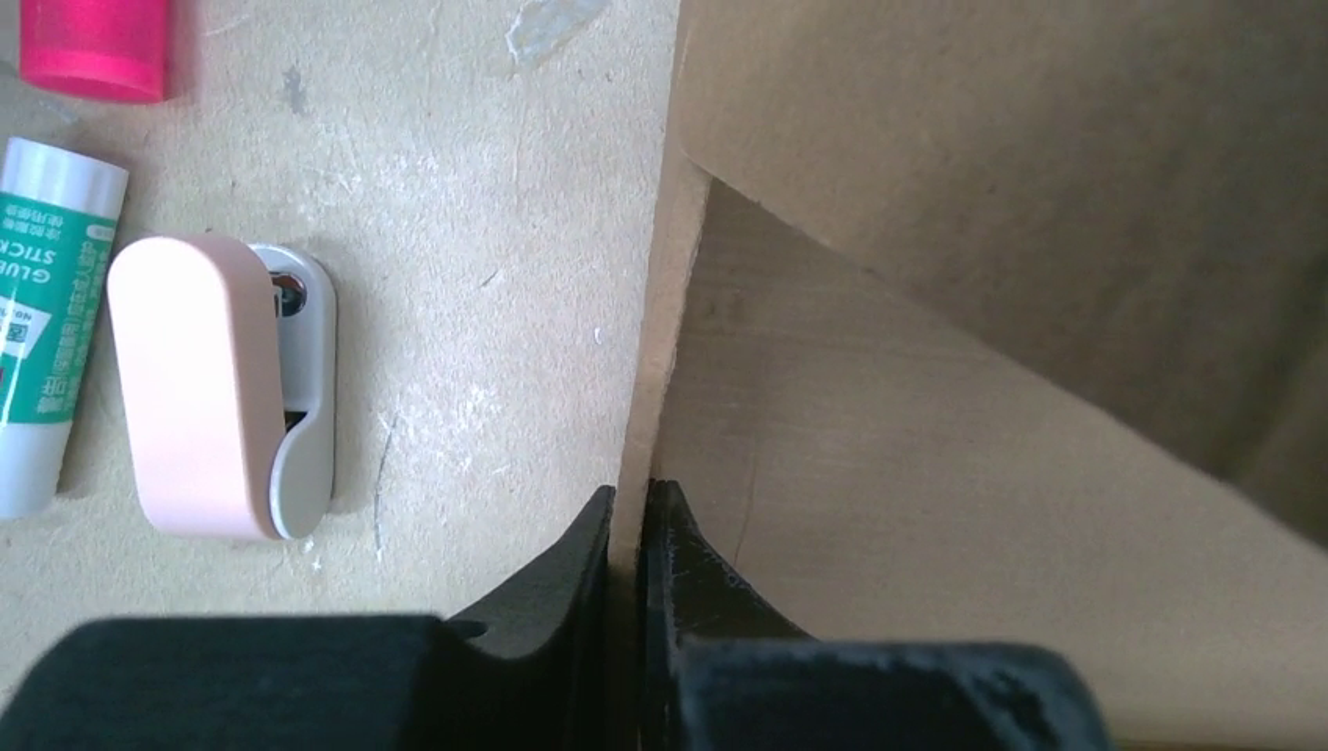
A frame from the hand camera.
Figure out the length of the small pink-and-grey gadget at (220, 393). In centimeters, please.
around 6.0 cm
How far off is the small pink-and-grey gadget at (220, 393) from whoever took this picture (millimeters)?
It's about 127 mm away.
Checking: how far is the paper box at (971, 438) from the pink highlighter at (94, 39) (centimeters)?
Around 21.7 cm.
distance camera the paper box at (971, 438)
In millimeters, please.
I'd say 168 mm.
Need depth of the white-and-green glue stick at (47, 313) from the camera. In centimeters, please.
I'd say 14.3 cm.
